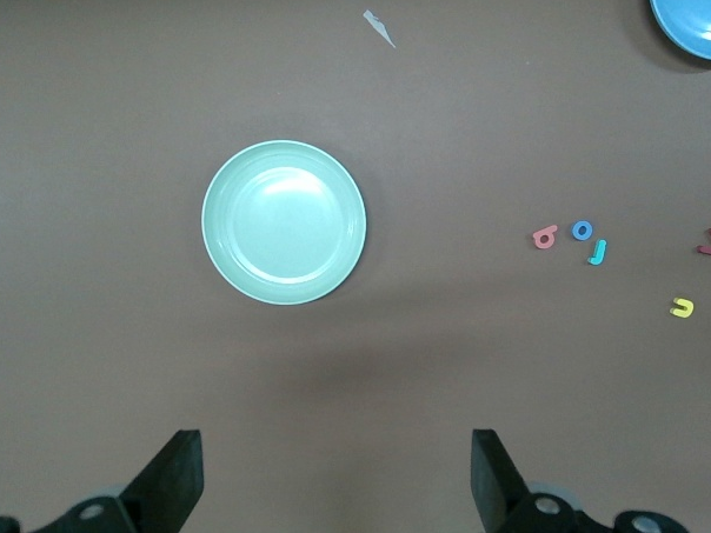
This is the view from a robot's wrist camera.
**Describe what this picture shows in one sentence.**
Two dark gripper fingers reach in from the bottom over a plain grey-brown surface with a mint-green plate, part of a blue dish, a few small colourful letter- or number-shaped pieces and a pale scrap.

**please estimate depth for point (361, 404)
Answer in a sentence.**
In camera coordinates, point (361, 404) has a depth of 60.7 cm.

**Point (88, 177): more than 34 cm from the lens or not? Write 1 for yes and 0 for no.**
1

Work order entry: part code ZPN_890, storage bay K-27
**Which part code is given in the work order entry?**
ZPN_890

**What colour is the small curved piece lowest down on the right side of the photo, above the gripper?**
Yellow

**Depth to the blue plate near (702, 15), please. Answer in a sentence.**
The distance from the camera to the blue plate near (702, 15) is 53.3 cm.

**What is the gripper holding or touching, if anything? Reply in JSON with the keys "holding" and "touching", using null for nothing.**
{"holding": null, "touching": null}

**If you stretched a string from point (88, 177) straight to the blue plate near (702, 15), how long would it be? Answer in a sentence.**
A string stretched from point (88, 177) to the blue plate near (702, 15) would measure 77.1 cm.

